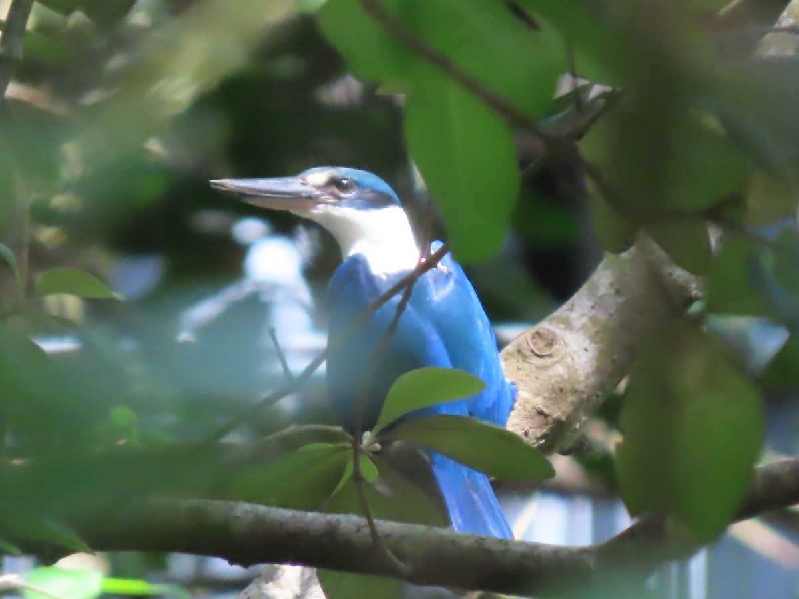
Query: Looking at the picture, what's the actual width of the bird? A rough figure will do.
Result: about 7 centimetres
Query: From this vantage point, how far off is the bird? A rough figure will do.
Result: about 58 centimetres
